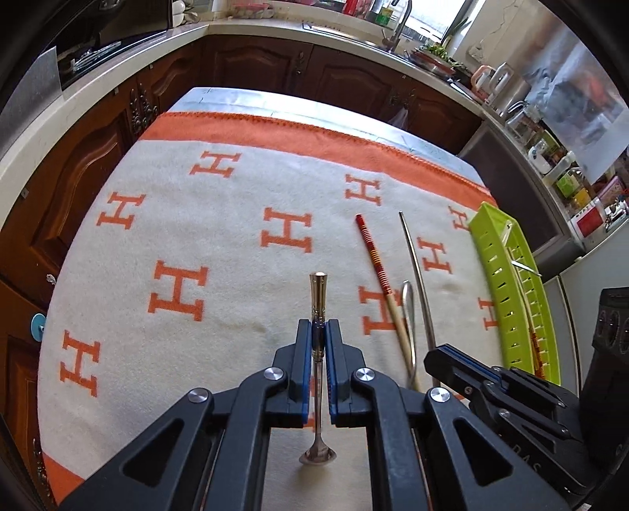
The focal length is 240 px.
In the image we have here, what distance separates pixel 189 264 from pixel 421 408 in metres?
0.183

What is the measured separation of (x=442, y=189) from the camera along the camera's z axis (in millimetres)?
341

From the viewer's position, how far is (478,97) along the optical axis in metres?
0.770

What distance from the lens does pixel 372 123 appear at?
1.308 feet

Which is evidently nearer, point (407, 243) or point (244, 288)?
point (244, 288)

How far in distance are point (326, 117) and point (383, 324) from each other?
34.4 centimetres

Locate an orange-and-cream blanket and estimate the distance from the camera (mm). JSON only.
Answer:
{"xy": [197, 220], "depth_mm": 197}

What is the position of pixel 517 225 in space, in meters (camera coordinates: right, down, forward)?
(0.360, -0.072, 0.308)

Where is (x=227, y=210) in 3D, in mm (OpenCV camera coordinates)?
(-80, -53, 211)

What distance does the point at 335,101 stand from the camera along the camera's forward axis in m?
0.716

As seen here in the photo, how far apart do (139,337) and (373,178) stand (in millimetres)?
306

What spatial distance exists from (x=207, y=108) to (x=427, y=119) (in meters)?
0.852

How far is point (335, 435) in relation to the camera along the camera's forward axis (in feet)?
0.479

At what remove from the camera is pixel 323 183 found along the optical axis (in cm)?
26.2

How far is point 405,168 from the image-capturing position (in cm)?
33.3

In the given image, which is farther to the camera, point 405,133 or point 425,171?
point 405,133

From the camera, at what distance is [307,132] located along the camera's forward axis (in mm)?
308

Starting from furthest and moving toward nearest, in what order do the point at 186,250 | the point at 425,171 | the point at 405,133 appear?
the point at 405,133 → the point at 425,171 → the point at 186,250

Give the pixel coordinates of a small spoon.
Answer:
(317, 287)
